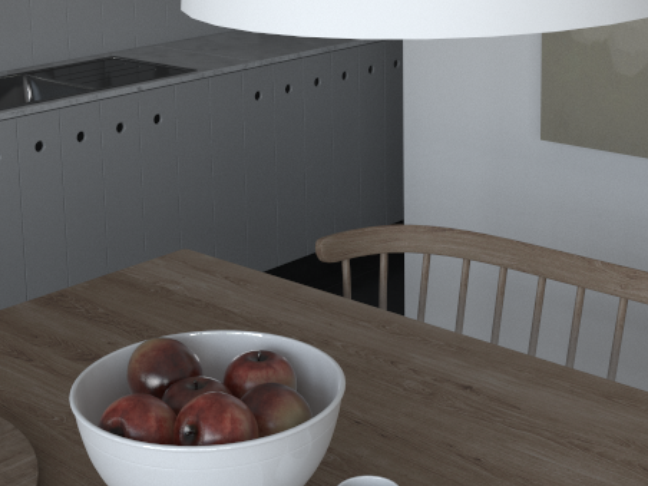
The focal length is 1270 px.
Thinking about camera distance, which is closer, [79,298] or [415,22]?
[415,22]

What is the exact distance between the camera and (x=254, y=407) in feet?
4.80

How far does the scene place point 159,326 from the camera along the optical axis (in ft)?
6.88

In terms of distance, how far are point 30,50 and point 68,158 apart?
2.21ft

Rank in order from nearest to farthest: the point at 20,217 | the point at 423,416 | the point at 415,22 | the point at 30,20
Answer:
the point at 415,22, the point at 423,416, the point at 20,217, the point at 30,20

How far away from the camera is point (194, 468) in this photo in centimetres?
136

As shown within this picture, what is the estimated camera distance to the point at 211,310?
2157 mm

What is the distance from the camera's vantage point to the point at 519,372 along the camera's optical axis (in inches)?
75.0

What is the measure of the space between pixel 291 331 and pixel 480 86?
131 centimetres

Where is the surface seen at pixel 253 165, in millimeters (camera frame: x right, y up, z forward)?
(-249, 272, 4465)

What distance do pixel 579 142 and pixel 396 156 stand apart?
6.99ft

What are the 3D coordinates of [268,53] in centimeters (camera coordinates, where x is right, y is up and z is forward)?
(-20, 68, 451)

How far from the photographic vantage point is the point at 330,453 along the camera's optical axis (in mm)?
1680

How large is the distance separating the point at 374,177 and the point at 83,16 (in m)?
1.30

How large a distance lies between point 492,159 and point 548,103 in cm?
28

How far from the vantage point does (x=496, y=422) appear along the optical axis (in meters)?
1.76

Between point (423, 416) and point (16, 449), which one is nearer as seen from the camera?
point (16, 449)

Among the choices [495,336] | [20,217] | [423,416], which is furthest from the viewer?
[20,217]

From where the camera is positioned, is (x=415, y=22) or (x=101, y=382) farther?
(x=101, y=382)

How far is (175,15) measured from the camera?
479 centimetres

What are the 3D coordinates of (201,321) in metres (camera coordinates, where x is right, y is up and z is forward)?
(-0.20, -0.13, 2.11)

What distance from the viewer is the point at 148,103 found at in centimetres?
405

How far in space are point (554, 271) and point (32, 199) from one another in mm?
2029
